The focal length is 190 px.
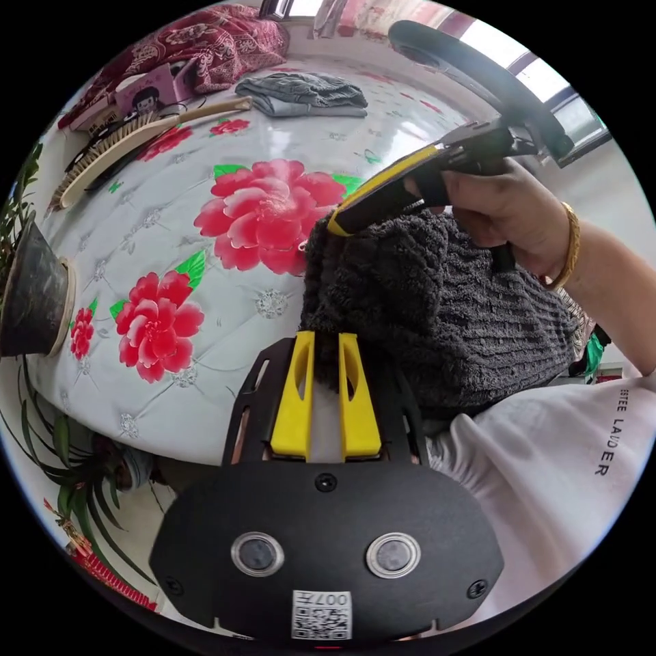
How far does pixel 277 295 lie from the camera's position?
0.192 metres

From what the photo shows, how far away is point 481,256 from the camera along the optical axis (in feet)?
0.722

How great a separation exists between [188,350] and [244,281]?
0.093m

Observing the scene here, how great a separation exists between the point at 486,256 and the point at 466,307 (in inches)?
4.09

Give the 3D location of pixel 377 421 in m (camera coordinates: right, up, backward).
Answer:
(0.019, -0.035, -0.069)

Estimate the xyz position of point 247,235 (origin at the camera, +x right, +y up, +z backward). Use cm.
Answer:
(-9.4, 11.1, -19.2)

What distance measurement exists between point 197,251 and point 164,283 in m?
0.054

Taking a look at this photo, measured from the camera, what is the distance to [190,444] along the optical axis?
148 mm

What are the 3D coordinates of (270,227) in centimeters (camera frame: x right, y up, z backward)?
(-6.9, 12.1, -19.8)

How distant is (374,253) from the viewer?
13.9cm

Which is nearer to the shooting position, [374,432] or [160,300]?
[374,432]

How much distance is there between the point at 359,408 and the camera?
7.5cm

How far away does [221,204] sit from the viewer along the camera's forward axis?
18.8cm

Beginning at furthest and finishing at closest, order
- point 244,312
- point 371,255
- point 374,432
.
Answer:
point 244,312 > point 371,255 > point 374,432

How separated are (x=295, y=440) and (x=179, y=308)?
0.192m

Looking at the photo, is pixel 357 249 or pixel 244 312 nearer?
pixel 357 249

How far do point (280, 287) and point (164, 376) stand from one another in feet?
0.515

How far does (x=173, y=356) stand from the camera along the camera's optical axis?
6.21 inches

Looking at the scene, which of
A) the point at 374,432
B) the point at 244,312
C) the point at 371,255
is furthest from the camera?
the point at 244,312

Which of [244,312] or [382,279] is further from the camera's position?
[244,312]

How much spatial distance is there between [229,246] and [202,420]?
7.38 inches

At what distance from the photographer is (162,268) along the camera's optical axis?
0.546 feet

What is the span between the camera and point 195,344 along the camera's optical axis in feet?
0.544
